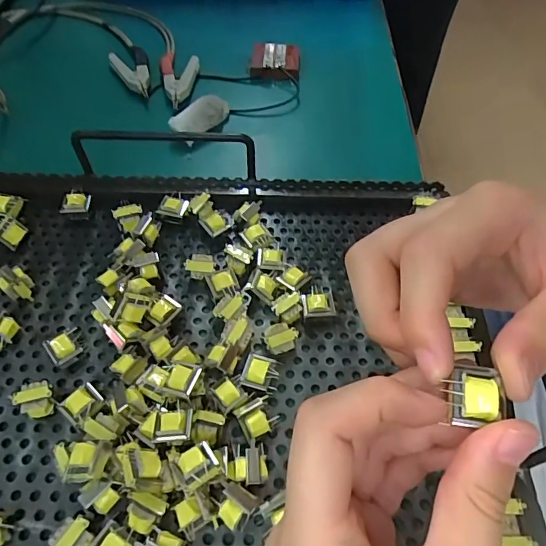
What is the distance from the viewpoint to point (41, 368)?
0.889ft

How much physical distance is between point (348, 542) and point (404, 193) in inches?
10.52

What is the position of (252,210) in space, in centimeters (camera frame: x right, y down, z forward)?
(-1.5, -4.5, 32.3)

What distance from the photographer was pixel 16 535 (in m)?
0.220

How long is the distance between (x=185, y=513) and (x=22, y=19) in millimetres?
563

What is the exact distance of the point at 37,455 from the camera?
0.241 m

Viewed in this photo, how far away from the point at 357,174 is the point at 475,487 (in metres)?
0.743

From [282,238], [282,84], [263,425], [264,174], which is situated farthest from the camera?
[264,174]

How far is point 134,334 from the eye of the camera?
26.8 centimetres

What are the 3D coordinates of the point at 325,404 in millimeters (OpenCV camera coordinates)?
(16, 40, 137)

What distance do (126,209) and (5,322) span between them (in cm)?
10.8

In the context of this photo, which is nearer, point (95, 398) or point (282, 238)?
point (95, 398)

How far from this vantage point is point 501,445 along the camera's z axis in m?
0.136

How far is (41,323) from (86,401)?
0.074m

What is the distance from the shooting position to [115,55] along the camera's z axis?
1.512 feet

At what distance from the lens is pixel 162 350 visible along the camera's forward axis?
262 millimetres

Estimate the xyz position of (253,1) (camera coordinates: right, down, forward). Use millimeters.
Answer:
(-25, -347, 571)

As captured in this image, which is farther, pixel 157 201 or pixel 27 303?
pixel 157 201

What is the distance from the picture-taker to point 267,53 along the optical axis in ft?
1.531

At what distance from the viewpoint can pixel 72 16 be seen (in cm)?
53.3

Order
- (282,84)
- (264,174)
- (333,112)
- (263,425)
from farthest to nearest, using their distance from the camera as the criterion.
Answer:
(264,174)
(333,112)
(282,84)
(263,425)

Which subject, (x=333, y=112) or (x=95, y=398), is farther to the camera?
(x=333, y=112)
